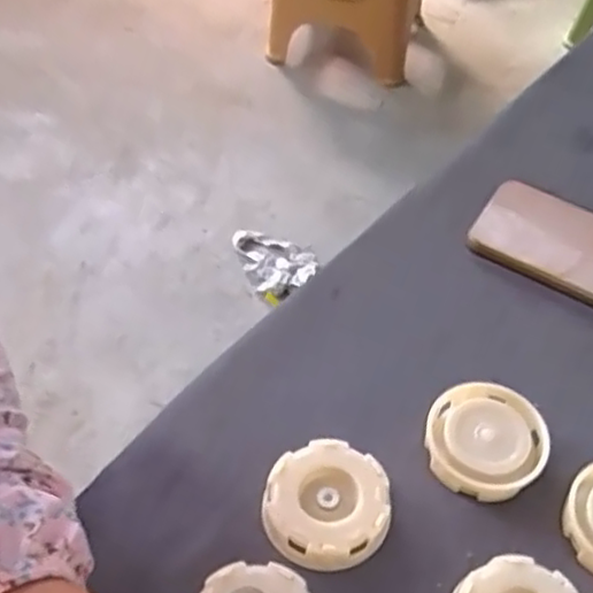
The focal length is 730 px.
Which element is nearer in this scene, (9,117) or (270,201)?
(270,201)

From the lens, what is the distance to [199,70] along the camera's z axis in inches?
73.62

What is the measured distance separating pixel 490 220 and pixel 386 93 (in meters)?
1.34

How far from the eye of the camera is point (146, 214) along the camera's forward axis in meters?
1.54

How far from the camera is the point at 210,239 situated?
149.1 centimetres

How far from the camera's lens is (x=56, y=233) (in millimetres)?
1502

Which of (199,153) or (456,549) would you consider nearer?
(456,549)

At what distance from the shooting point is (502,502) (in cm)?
38.4

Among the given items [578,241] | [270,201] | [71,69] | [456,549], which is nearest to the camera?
[456,549]

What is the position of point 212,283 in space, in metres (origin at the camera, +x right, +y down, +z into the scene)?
(-0.158, -0.020, 1.434)

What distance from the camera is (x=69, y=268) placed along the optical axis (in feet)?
4.75

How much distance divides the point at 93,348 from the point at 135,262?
0.683ft

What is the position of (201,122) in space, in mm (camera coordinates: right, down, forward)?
(-205, -377, 1728)

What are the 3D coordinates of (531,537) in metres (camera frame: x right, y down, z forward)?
(0.128, 0.130, 0.373)

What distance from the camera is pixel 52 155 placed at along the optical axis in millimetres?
1653

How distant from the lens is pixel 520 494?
385 millimetres

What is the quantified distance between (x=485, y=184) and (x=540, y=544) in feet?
0.91

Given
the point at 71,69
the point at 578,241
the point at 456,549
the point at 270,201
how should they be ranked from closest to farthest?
the point at 456,549 → the point at 578,241 → the point at 270,201 → the point at 71,69

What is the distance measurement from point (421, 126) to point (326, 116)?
240 millimetres

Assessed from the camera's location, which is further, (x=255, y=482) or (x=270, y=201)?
(x=270, y=201)

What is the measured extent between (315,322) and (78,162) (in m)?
1.29

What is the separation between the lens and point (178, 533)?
37.2 cm

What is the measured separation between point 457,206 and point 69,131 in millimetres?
1373
